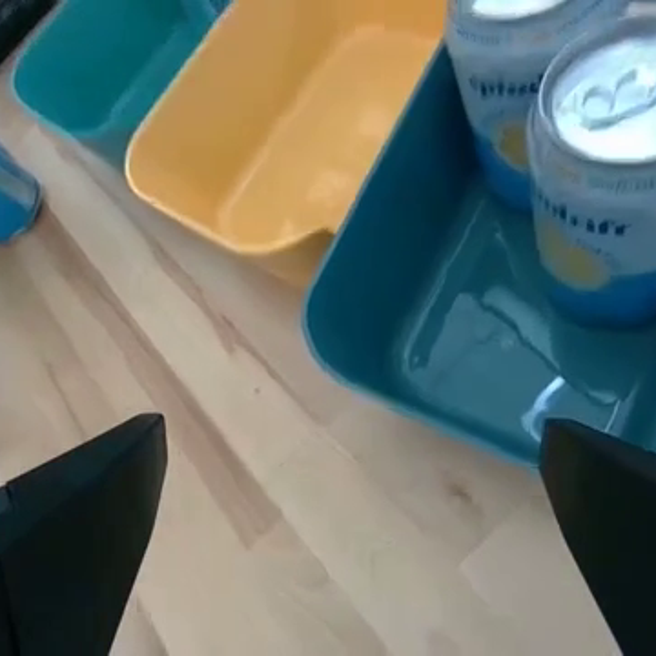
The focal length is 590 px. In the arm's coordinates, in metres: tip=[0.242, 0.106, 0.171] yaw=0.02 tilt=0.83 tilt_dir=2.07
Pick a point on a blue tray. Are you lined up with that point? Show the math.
Blue tray: at (436, 330)
Spot straight below the gripper: (510, 502)
Offset right in the image: about -0.026 m
Offset up in the image: about 0.086 m
Image right, in the arm's axes = (cos(yaw), sin(yaw)) = (cos(0.02), sin(0.02)) = (1.000, 0.020)
Image up, in the arm's axes = (-sin(yaw), cos(yaw)) = (-0.020, 1.000)
Move = offset right * image right + offset up * image up = -0.026 * (1.000, 0.020) + 0.086 * (-0.020, 1.000) = (-0.028, 0.085) m
Target = tip + move = (0.242, 0.106) + (-0.028, 0.085) = (0.214, 0.191) m
Length of the move = sqrt((-0.028)^2 + 0.085^2) = 0.089 m
Lined up (within 0.02 m)? 0.089 >= 0.02, so no
